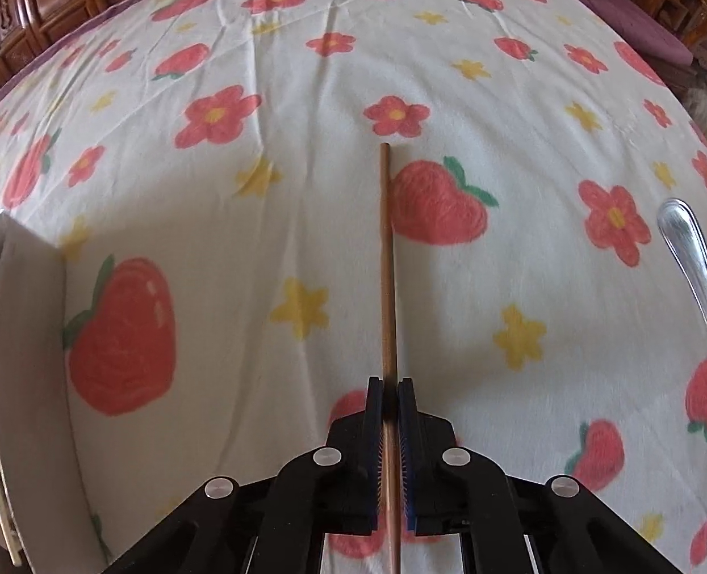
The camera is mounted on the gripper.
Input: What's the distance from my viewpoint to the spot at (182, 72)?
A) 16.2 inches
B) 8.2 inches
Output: B
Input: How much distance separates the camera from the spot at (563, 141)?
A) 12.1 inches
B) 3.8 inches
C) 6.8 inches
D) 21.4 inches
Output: C
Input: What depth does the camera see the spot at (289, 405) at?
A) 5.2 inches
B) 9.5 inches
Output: A
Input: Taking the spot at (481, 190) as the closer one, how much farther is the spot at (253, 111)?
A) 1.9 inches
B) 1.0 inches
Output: B
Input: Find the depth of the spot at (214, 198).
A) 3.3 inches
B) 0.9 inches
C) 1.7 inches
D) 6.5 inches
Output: D
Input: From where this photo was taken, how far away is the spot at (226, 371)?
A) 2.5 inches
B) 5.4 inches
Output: B
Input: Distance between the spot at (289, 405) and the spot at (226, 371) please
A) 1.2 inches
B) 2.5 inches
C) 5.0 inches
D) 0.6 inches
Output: A
